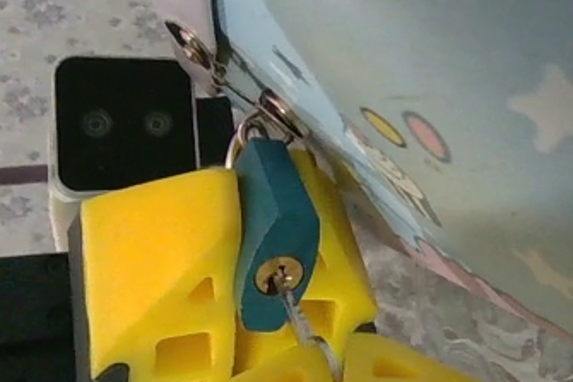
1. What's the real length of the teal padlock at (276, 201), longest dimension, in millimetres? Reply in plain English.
Physically, the teal padlock at (276, 201) is about 32 mm in length.
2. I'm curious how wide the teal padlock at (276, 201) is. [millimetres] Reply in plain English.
The real-world width of the teal padlock at (276, 201) is close to 13 mm.
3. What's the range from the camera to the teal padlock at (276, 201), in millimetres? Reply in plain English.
The teal padlock at (276, 201) has a depth from the camera of 106 mm.
